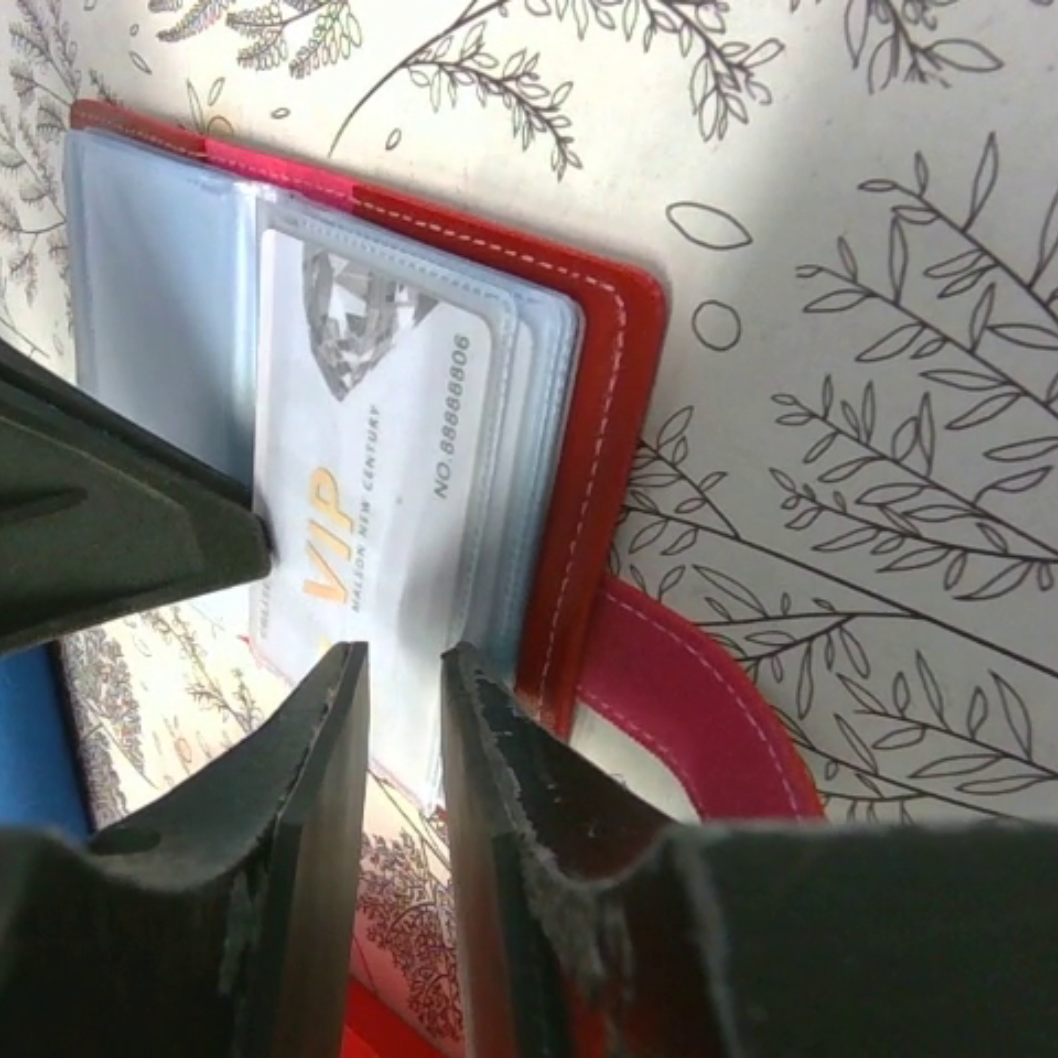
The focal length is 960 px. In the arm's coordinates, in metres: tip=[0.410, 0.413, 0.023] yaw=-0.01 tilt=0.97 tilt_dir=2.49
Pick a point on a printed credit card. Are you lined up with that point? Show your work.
Printed credit card: pixel (375, 353)
Spot straight below the gripper: (472, 628)
Error right in the image: about -0.012 m
Error up in the image: about 0.045 m
Image right, in the arm's axes = (cos(yaw), sin(yaw)) = (cos(-0.01), sin(-0.01)) = (1.000, -0.010)
Image up, in the arm's axes = (-sin(yaw), cos(yaw)) = (0.010, 1.000)
Move = error right * image right + error up * image up = -0.012 * (1.000, -0.010) + 0.045 * (0.010, 1.000) = (-0.012, 0.045) m
Target = tip + move = (0.410, 0.413) + (-0.012, 0.045) = (0.398, 0.458) m
Length of the move = sqrt((-0.012)^2 + 0.045^2) = 0.047 m
Lined up (within 0.02 m)? 0.047 >= 0.02, so no
